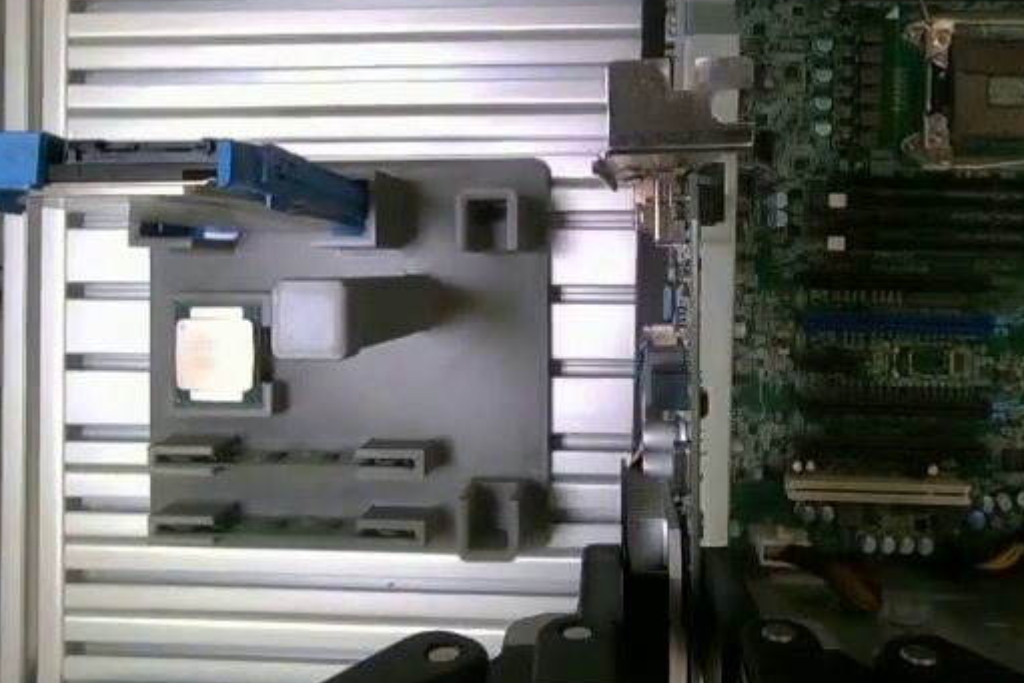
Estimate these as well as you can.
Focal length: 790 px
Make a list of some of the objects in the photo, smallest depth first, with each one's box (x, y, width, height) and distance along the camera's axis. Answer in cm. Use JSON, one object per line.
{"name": "white plastic cube", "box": [273, 280, 84, 81], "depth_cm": 27.8}
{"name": "gray plastic tray", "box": [150, 160, 401, 399], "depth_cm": 41.3}

